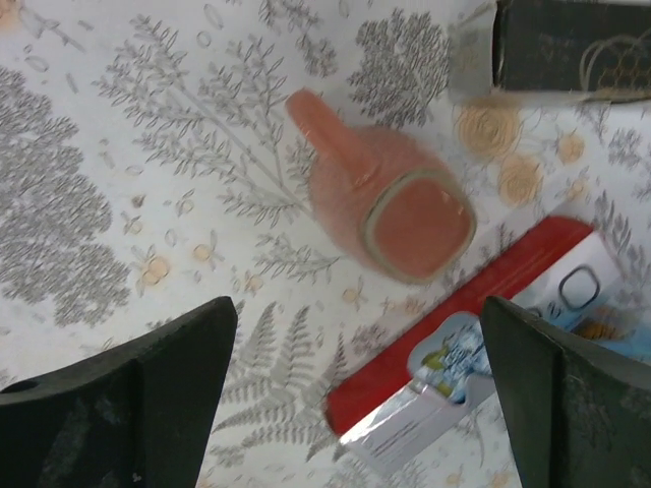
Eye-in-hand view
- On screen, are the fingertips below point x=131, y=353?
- No.
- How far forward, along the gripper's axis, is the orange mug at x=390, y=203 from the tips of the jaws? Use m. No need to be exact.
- 0.03 m.
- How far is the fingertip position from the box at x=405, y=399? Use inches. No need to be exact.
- 5 in.
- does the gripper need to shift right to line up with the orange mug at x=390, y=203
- Yes.
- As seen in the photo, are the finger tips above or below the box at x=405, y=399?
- Above.
